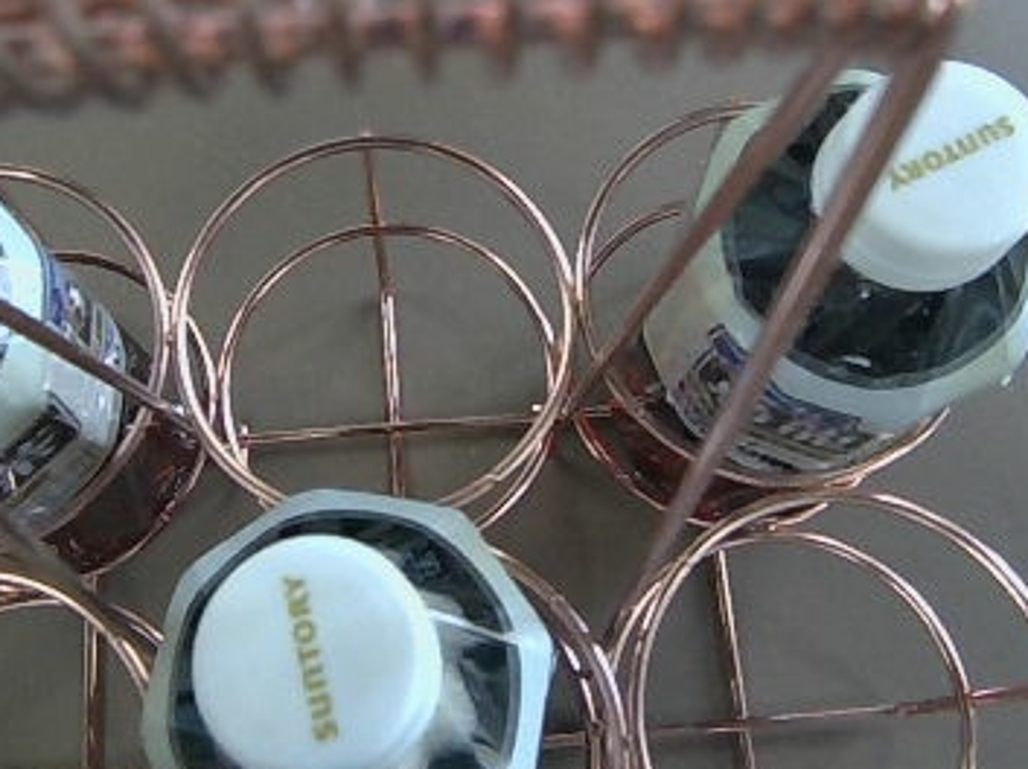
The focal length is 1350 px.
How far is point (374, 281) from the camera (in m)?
0.411
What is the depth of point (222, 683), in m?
0.157
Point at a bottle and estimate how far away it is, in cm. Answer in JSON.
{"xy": [356, 665], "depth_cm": 15.7}
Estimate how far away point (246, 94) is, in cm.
43.3
